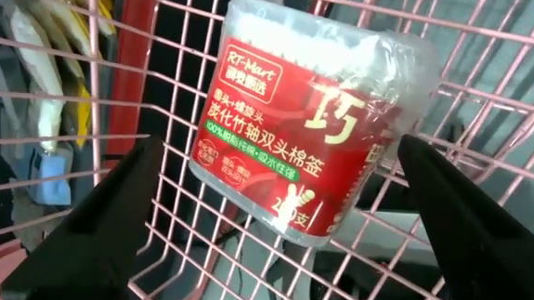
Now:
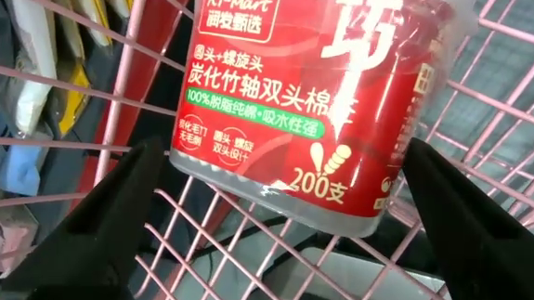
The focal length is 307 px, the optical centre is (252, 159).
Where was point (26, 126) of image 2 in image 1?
[49, 145]
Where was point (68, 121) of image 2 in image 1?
[82, 134]
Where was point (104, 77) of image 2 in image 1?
[103, 90]
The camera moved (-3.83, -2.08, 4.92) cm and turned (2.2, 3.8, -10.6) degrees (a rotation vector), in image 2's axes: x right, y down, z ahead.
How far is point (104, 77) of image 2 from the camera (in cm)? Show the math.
In image 1: (103, 90)
Lens distortion: small
Without the rotation = (103, 90) rotated by (-2.2, -3.8, 10.6) degrees = (93, 71)
Shift in x = 93 - 104 = -11 px
Pixels from centre = 93 - 252 = -159 px
Depth = (focal length · move right - pixels from centre · move ahead) / shift = (307 · (-3.83) - (-159) · 4.92) / (-11) = (-1175.81 - (-782.28)) / (-11) = -393.53 / (-11) = 35.8 cm
